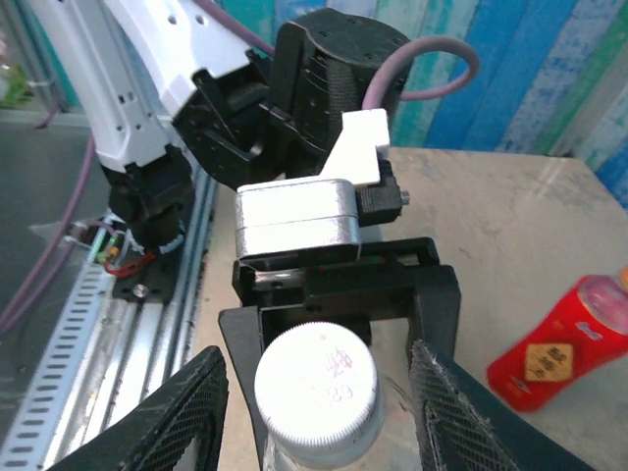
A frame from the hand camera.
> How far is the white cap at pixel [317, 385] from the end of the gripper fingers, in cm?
roughly 1 centimetre
